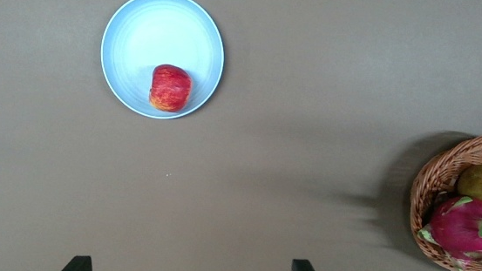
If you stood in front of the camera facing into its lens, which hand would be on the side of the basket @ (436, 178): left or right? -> Left.
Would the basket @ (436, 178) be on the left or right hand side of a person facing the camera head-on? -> Left.
